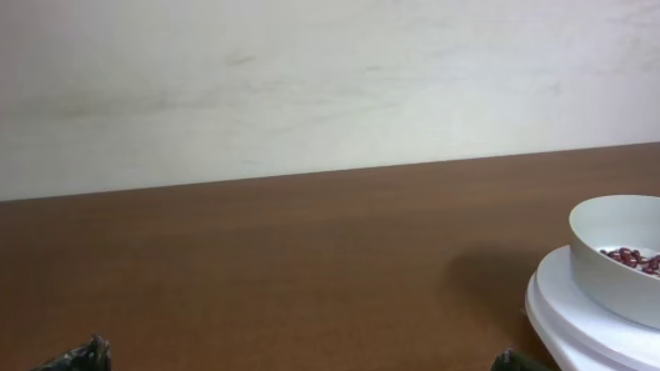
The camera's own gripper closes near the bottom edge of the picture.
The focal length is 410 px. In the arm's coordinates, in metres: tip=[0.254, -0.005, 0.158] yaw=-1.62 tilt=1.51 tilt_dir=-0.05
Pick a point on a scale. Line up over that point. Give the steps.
Scale: pixel (638, 364)
Where the gripper would land: below the picture
Gap right in the picture ≈ 0.195 m
Gap up in the picture ≈ 0.107 m
Picture right, in the arm's axes = (cos(yaw), sin(yaw)) = (cos(-1.62), sin(-1.62)) = (-0.049, -0.999)
Picture up, in the arm's axes = (-sin(yaw), cos(yaw)) = (0.999, -0.049)
Move = gap right * picture right + gap up * picture up = 0.195 * (-0.049, -0.999) + 0.107 * (0.999, -0.049) = (0.097, -0.200) m
New position = tip + move = (0.254, -0.005) + (0.097, -0.200) = (0.351, -0.205) m
Distance to move = sqrt(0.097^2 + (-0.200)^2) = 0.222 m
Lined up to begin with (within 0.02 m)? 0.222 >= 0.02, so no
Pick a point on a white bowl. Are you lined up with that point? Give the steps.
White bowl: pixel (654, 225)
Where the gripper would land: below the picture
Gap right in the picture ≈ 0.269 m
Gap up in the picture ≈ 0.210 m
Picture right, in the arm's axes = (cos(yaw), sin(yaw)) = (cos(-1.62), sin(-1.62)) = (-0.049, -0.999)
Picture up, in the arm's axes = (-sin(yaw), cos(yaw)) = (0.999, -0.049)
Move = gap right * picture right + gap up * picture up = 0.269 * (-0.049, -0.999) + 0.210 * (0.999, -0.049) = (0.197, -0.279) m
New position = tip + move = (0.254, -0.005) + (0.197, -0.279) = (0.451, -0.284) m
Distance to move = sqrt(0.197^2 + (-0.279)^2) = 0.342 m
Lined up (within 0.02 m)? 0.342 >= 0.02, so no
